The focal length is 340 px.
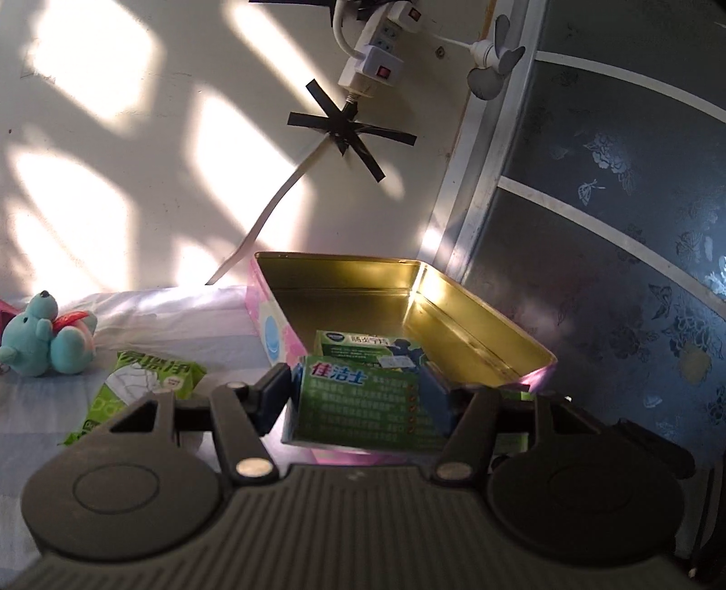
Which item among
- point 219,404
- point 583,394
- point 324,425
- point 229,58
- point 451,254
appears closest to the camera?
point 219,404

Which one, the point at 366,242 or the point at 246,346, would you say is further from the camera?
the point at 366,242

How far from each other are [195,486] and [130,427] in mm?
37

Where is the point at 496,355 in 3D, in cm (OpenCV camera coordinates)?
(20.5, 9.2, 45.0)

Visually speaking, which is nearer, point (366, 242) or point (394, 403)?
point (394, 403)

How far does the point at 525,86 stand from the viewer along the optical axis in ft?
1.61

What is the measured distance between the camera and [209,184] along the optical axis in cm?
39.4

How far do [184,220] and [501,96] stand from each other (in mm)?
586

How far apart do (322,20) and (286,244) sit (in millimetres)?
339

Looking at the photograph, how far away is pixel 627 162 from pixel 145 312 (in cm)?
71.9

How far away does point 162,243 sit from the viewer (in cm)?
39.5

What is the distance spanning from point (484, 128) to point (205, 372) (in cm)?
59.7

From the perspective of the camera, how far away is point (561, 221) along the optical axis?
1.591 feet

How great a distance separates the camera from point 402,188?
0.58 metres

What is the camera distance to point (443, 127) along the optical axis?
55.5 centimetres

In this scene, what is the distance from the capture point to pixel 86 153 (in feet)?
0.91

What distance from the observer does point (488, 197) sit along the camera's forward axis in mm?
590

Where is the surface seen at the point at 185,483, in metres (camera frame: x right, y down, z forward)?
(-0.032, 0.037, 0.051)

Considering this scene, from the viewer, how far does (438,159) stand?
1.931 ft

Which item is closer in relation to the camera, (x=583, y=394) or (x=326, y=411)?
(x=326, y=411)

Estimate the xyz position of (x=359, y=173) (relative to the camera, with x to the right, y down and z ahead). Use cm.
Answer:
(0.9, -18.6, 51.3)

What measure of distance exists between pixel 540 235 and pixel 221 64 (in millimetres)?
556

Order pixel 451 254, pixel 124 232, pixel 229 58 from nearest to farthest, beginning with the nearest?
pixel 229 58 < pixel 124 232 < pixel 451 254
